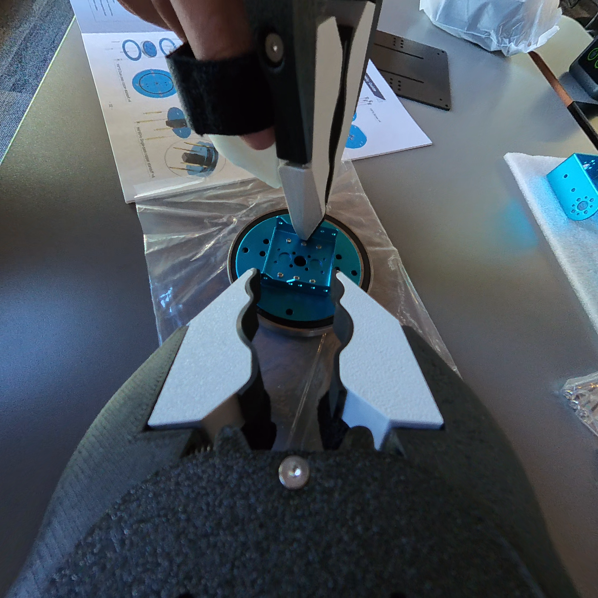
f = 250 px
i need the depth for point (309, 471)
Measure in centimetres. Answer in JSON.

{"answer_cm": 5.0}

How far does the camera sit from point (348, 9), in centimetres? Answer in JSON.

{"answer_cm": 9.4}

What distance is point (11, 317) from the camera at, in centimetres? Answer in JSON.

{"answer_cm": 14.0}

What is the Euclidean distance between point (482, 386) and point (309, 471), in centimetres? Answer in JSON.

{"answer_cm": 16.6}

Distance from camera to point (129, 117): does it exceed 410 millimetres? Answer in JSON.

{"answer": false}

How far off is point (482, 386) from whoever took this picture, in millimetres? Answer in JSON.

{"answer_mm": 165}

